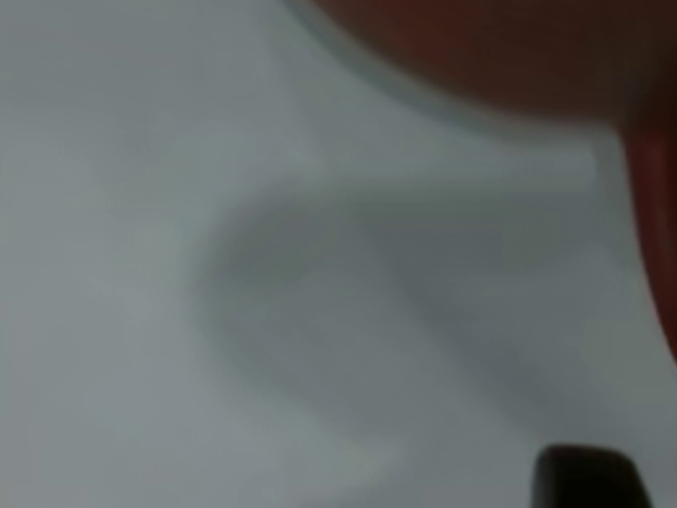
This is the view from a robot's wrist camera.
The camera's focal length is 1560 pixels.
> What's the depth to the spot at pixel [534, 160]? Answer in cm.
About 21.1 centimetres.
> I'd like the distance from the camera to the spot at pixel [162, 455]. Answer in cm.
About 20.5 centimetres.
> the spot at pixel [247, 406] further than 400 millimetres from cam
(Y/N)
N.
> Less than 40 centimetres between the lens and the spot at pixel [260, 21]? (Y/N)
Y.
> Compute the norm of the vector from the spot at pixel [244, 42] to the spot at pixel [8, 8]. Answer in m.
About 0.031 metres.
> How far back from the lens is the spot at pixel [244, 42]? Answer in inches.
About 8.2 inches.
